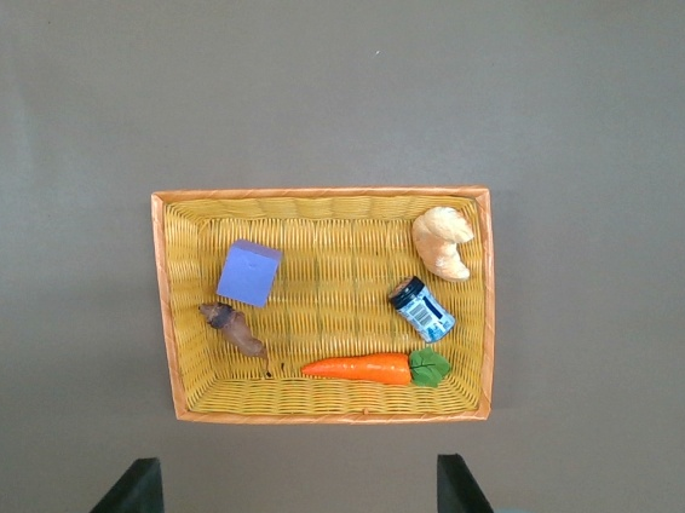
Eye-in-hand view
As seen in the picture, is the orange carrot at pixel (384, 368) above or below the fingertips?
above
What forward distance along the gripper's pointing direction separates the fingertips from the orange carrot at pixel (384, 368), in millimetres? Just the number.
431
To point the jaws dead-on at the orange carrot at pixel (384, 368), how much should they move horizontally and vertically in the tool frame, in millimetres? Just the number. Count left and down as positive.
-82, 89
